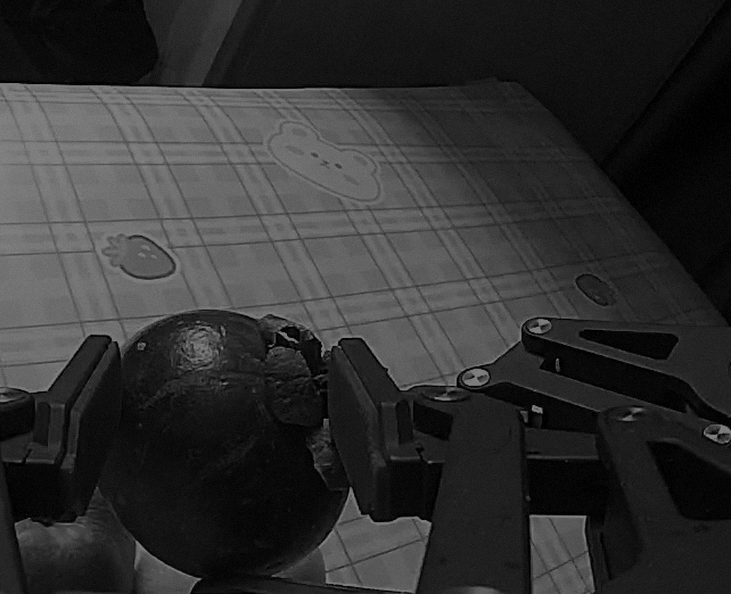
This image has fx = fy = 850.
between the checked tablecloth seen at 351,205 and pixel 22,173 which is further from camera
The checked tablecloth seen at 351,205

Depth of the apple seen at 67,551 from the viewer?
194mm

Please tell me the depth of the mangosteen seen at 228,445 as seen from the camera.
148mm

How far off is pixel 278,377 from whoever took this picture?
154mm

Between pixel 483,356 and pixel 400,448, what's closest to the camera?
Pixel 400,448

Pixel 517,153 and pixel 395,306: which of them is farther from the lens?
Pixel 517,153

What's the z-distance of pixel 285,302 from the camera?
362mm

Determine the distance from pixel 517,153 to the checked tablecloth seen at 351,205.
170mm

